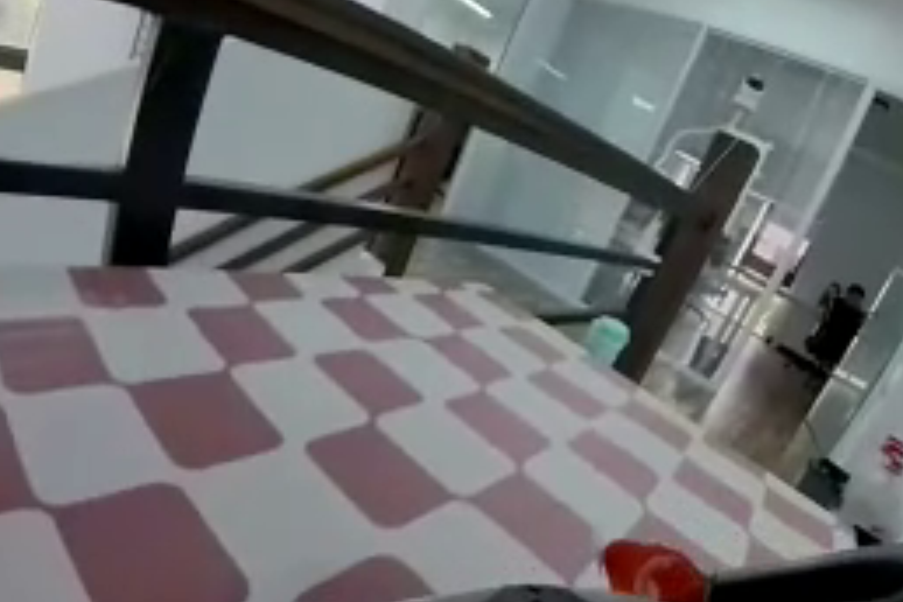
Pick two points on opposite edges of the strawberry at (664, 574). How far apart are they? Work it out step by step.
Actual size ≈ 3.4 cm
Endpoints: (600, 560), (706, 584)
Apparent size = √((706 - 600)² + (584 - 560)²) = 109 px
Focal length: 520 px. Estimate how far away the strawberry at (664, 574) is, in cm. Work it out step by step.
Depth = focal length · actual size / apparent size = 520 · 3.4 / 109 = 16.2 cm
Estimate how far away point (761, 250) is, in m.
3.267
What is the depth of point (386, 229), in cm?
71.1
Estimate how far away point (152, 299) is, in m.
0.354
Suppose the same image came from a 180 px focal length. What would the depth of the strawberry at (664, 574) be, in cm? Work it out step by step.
Depth = focal length · actual size / apparent size = 180 · 3.4 / 109 = 5.6 cm
